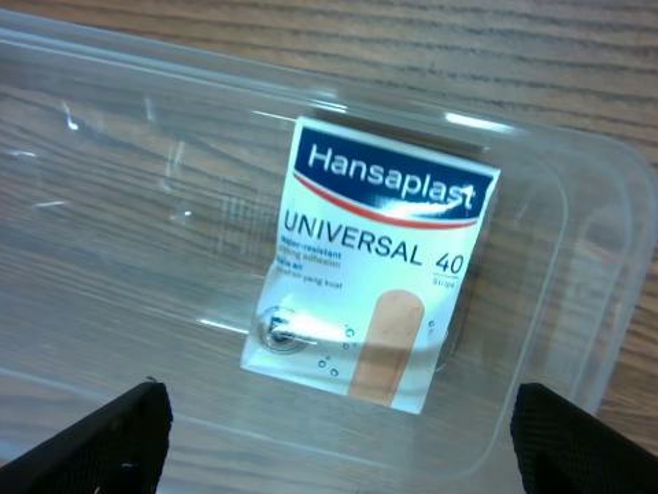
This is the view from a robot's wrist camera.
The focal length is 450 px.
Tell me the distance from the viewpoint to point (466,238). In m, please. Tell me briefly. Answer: Somewhere near 0.167 metres.
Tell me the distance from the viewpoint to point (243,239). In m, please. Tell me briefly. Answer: Somewhere near 0.223 metres.
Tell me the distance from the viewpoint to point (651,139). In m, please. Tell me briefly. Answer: Somewhere near 0.190 metres.
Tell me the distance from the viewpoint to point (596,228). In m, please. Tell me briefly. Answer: Somewhere near 0.201 metres.
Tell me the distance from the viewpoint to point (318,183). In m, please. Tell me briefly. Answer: Somewhere near 0.164 metres.
